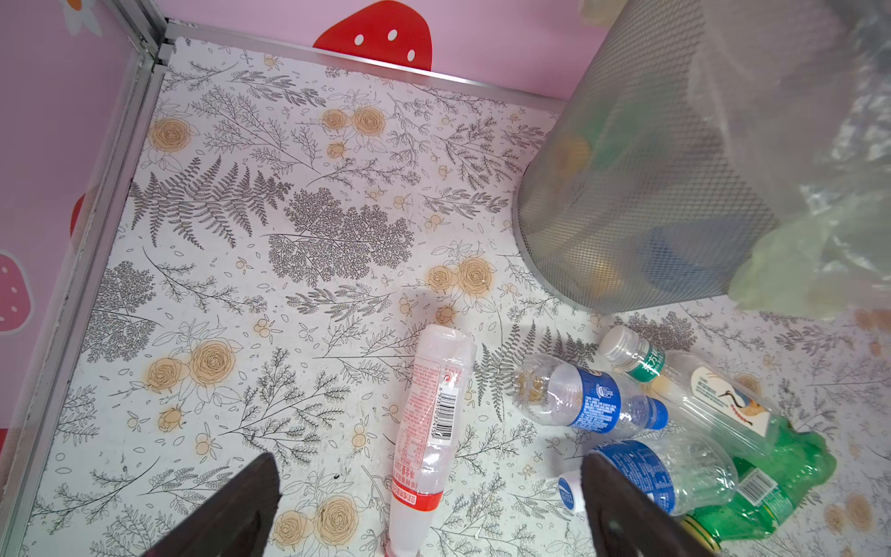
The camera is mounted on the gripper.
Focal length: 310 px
Which side of the green bottle near x=778, y=478, left or right, should a spoon go if it must sit between the green bottle near x=778, y=478 and the blue-capped bottle near x=564, y=395 in the picture? Return JSON.

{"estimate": "left"}

If the green bottle near x=778, y=478 slid into the blue-capped bottle near x=564, y=395, which way would the blue-capped bottle near x=564, y=395 get knocked from the camera's view, right or left? Return JSON.

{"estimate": "left"}

